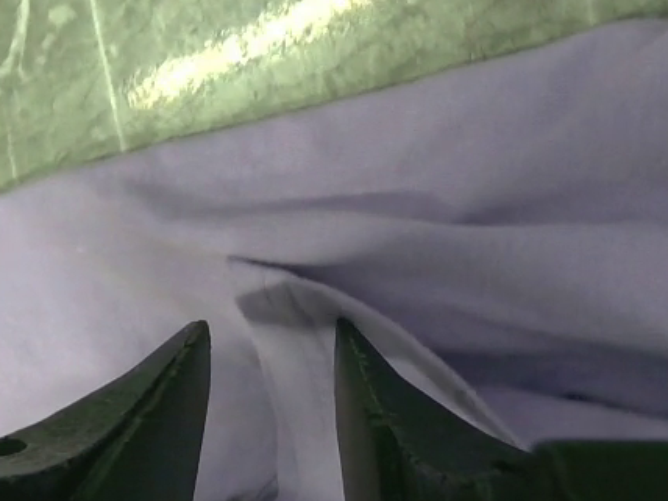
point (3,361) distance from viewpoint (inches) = 9.4
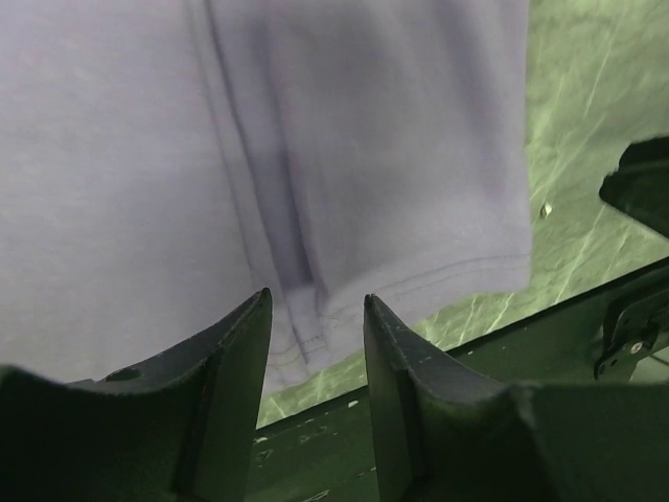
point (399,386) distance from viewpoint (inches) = 2.8
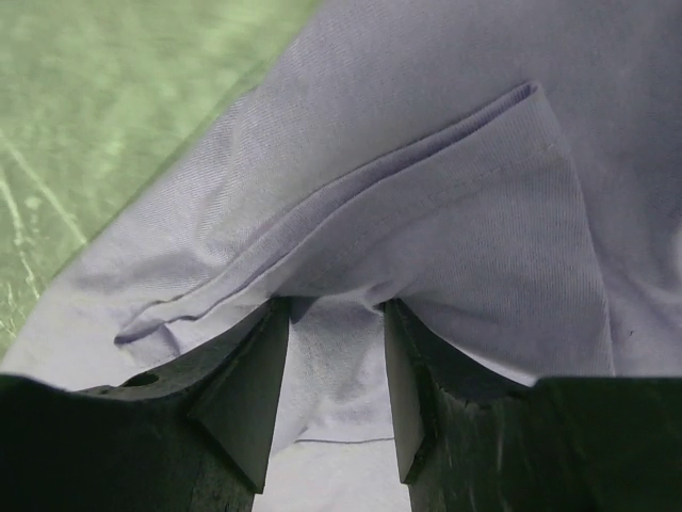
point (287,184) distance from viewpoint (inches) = 5.3
